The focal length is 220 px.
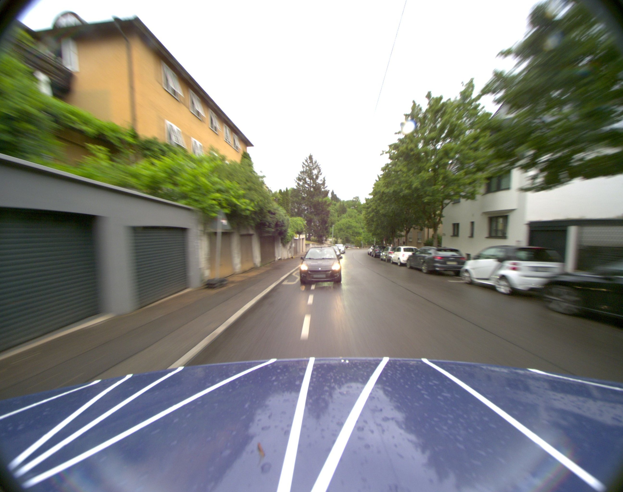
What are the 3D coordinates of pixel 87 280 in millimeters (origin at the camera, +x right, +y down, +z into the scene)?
(-4387, 628, 4252)

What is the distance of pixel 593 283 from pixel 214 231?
979 centimetres

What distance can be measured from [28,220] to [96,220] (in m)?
0.97

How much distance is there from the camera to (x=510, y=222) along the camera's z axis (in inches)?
532

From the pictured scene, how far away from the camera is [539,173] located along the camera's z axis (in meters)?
7.15

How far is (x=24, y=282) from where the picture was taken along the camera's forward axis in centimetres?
332

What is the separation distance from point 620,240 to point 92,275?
19.2 meters

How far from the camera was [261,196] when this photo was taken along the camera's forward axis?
37.0ft

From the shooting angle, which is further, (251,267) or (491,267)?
(251,267)

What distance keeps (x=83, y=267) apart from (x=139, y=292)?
1.28 m

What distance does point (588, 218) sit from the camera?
12092 millimetres

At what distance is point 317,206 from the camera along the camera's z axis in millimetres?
49917

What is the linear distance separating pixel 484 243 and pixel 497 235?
1.17 meters

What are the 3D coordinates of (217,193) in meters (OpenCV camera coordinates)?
(-3.75, -2.14, 8.60)

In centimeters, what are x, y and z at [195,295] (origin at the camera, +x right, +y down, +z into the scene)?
(-389, 155, 723)

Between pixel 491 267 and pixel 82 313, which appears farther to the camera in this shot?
pixel 491 267

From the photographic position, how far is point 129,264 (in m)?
5.03

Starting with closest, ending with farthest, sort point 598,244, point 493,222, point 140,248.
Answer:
point 140,248 < point 598,244 < point 493,222

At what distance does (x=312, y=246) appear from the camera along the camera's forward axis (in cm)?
3870

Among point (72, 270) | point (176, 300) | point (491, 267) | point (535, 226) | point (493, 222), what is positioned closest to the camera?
point (72, 270)

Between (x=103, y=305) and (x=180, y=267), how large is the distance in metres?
2.64

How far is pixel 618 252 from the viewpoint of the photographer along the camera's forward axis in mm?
9164

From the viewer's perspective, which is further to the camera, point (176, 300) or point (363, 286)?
point (363, 286)
